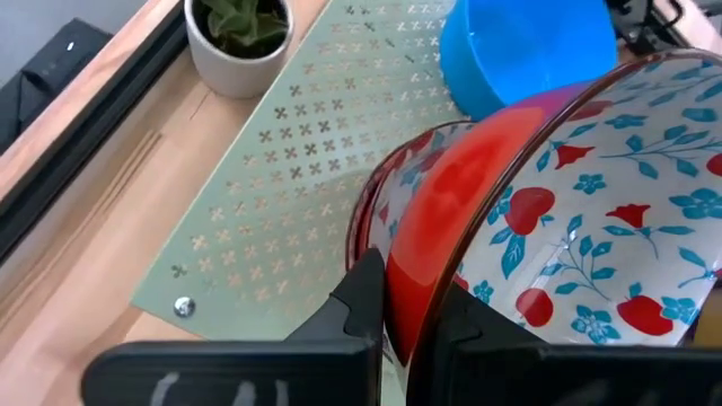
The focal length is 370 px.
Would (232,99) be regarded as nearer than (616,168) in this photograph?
No

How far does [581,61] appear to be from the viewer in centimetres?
25.3

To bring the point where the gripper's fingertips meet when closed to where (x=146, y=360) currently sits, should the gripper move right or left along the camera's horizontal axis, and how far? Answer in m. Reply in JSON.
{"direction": "left", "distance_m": 0.031}

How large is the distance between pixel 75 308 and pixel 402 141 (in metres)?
0.266

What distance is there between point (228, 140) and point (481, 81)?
0.714 ft

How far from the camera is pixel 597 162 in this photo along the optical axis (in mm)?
134

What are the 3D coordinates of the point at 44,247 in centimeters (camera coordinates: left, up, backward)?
(23.2, -3.0, -26.3)

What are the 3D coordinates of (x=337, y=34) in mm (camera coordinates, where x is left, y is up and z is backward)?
(15, 103, -218)

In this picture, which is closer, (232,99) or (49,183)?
(49,183)

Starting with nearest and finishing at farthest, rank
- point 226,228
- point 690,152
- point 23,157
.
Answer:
point 690,152, point 226,228, point 23,157

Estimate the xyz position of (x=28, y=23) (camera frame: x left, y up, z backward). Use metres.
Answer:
(0.528, 0.289, -0.572)

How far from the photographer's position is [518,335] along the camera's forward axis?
6.1 centimetres

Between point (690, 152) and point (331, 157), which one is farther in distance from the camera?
point (331, 157)

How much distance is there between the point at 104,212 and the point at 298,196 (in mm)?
182

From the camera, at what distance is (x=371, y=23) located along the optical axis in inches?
8.95

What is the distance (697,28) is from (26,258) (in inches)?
35.71

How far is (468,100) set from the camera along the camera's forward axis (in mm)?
229

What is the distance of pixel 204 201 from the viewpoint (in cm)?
18.2

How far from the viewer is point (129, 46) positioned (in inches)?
11.50

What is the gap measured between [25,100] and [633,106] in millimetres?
730

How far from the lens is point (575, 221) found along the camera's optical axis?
0.147 metres

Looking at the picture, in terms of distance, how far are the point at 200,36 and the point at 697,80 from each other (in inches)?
10.32

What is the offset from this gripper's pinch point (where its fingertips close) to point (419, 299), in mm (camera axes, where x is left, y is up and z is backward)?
(-1, 0, 35)

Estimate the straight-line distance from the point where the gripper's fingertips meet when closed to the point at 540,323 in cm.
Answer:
8.2

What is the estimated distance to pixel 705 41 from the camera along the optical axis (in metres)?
0.591

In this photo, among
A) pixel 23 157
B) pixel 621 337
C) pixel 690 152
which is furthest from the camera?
pixel 23 157

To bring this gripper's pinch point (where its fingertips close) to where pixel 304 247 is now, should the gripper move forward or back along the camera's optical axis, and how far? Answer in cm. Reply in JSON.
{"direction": "forward", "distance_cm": 8.9}
